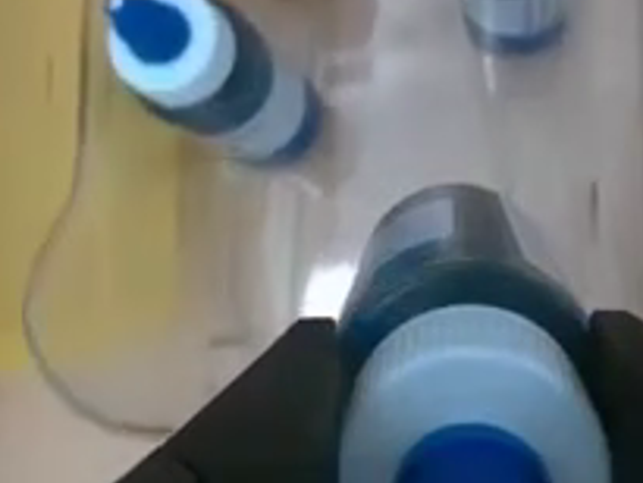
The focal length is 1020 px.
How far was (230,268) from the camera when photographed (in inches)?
13.26

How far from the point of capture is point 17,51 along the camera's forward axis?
358 mm

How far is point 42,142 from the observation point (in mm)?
354

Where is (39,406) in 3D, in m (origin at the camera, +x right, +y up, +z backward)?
(-0.093, -0.054, -0.348)

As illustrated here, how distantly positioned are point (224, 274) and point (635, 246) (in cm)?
13.2

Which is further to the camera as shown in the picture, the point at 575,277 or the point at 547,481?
the point at 575,277

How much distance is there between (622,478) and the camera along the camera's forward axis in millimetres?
90

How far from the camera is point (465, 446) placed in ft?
0.287

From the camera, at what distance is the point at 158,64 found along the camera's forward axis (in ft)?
0.781

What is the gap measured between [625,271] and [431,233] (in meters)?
0.191

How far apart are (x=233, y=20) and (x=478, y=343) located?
0.561 feet

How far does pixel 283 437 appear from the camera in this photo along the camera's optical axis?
78mm

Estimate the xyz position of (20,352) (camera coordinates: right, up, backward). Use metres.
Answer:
(-0.101, -0.037, -0.350)

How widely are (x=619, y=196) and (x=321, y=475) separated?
0.252 m

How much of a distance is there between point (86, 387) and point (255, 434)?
278 mm

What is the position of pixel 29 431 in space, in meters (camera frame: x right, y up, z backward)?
(-0.096, -0.063, -0.348)

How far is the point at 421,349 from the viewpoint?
0.095 m

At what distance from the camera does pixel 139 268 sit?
0.343 meters

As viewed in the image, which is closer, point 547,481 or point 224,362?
point 547,481
